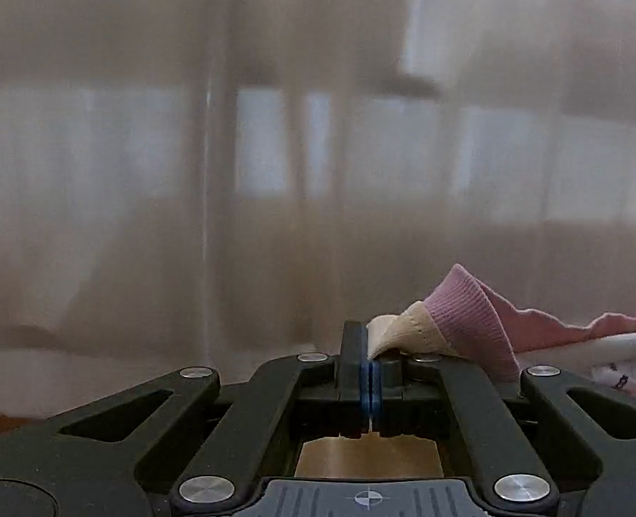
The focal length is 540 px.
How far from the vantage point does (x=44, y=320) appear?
67.9cm

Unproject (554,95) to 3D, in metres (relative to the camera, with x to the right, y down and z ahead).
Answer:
(0.346, -0.235, 0.710)

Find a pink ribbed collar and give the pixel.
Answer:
(469,320)

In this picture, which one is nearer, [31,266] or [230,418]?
[230,418]

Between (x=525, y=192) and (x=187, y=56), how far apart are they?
1.688 ft

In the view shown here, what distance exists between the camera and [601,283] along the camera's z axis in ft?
2.807

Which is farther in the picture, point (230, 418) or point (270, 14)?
point (270, 14)

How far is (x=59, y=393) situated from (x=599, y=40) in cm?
97.7

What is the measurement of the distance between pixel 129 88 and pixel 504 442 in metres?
0.626

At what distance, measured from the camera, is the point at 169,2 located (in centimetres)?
56.9

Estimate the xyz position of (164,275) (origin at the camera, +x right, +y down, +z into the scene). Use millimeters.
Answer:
(-201, 24, 688)

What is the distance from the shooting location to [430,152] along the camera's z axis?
706 millimetres

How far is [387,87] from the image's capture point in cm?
66.3

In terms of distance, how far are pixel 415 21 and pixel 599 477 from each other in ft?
2.202

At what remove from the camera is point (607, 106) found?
733mm

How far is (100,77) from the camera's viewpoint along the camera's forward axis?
583mm

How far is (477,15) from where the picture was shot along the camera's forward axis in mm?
647

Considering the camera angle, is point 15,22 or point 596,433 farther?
point 15,22
